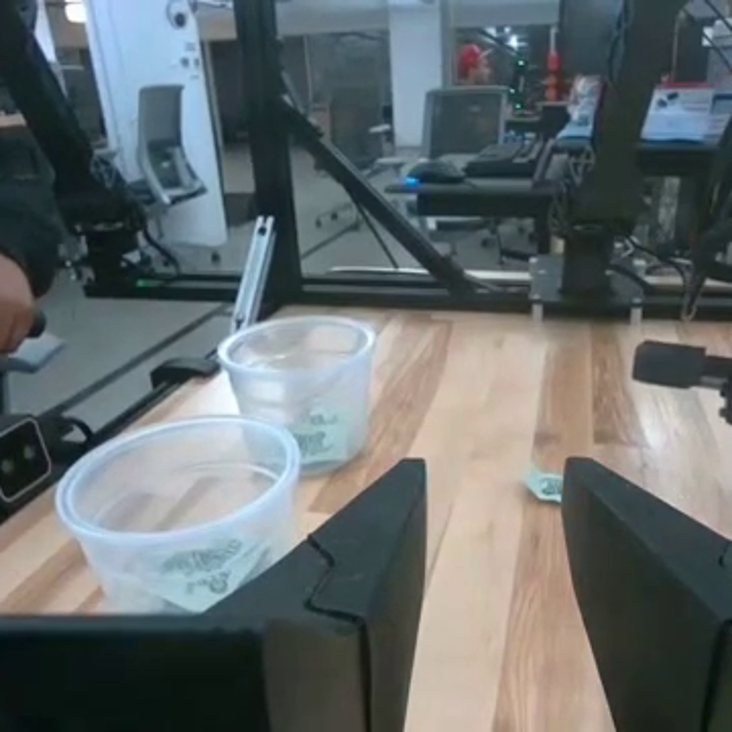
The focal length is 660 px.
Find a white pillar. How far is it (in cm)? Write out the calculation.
Location: (411, 53)
Opposite edges: (391, 73), (444, 73)
Span in the image = 444 - 391 = 53 px
Physical span: about 30.8 cm
Depth = focal length * physical span / span in the image = 660 * 30.8 / 53 = 383.5 cm
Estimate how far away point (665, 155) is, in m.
1.222
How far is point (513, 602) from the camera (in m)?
0.338
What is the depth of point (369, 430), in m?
0.514
